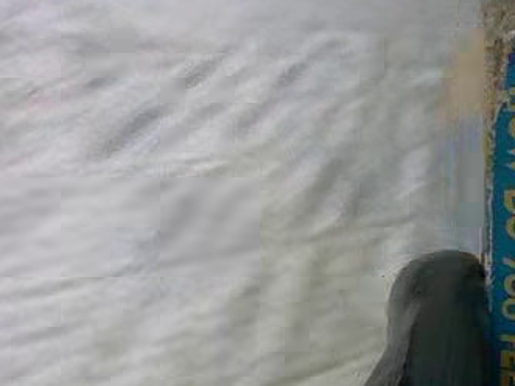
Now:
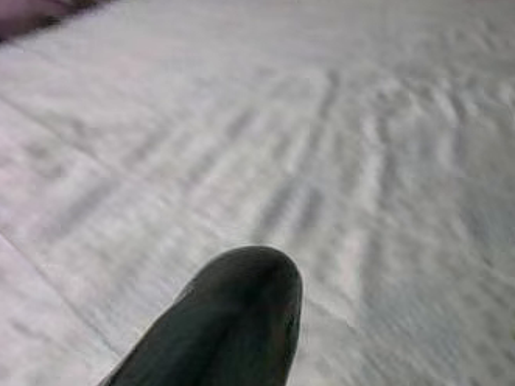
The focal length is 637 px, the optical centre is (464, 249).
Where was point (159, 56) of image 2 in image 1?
out of view
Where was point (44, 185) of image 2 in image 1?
[90, 90]
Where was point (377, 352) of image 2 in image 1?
hidden
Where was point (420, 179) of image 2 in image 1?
[460, 188]
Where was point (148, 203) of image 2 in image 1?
[198, 140]
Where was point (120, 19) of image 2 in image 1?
out of view
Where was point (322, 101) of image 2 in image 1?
[368, 75]
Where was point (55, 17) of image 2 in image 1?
out of view
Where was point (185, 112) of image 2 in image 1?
[233, 47]
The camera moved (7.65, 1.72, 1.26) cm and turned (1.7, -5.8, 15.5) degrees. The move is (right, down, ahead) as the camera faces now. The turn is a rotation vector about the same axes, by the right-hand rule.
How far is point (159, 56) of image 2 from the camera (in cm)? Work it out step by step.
Match in image 1: out of view, so can't triangulate
Estimated depth ≈ 83.3 cm
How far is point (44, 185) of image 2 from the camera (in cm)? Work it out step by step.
Match in image 1: (90, 90)
Lens distortion: small
Without the rotation = (90, 90) rotated by (-1.7, 5.8, -15.5) degrees = (149, 209)
Shift in x = 149 - 44 = 105 px
Pixels from centre = 149 - 464 = -315 px
Depth = (focal length · move right - pixels from centre · move ahead) / shift = (637 · 7.65 - (-315) · 1.26) / 105 = (4873.05 - (-396.9)) / 105 = 5269.95 / 105 = 50.2 cm
